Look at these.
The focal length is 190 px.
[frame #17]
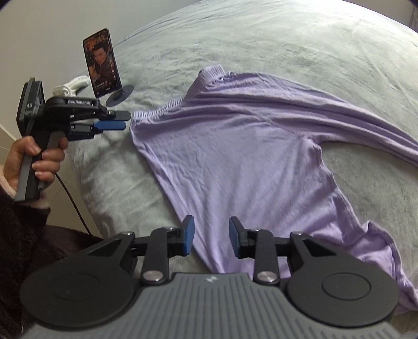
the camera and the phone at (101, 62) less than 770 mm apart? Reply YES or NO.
YES

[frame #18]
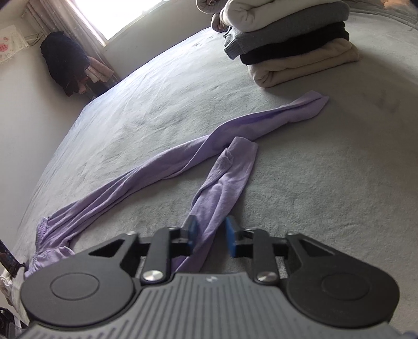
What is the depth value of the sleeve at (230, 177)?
193 mm

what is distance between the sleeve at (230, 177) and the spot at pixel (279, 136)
74 mm

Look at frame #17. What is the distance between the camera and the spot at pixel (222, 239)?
203 mm

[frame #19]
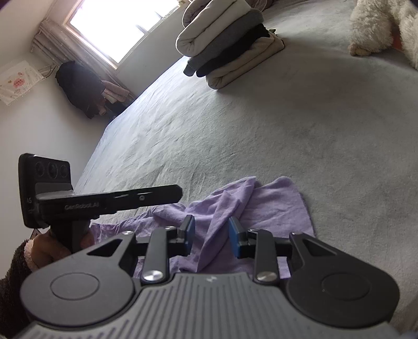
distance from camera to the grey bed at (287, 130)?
202 mm

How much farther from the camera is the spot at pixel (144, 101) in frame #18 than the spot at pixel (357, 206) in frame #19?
448 mm

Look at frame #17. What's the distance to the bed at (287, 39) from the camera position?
391 mm

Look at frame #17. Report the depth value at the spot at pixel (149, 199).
251 mm

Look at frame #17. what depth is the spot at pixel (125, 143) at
324 mm

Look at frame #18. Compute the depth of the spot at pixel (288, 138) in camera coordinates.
198 mm

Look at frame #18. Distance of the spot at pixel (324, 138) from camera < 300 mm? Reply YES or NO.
YES

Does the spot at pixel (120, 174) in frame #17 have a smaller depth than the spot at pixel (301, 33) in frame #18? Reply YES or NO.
NO

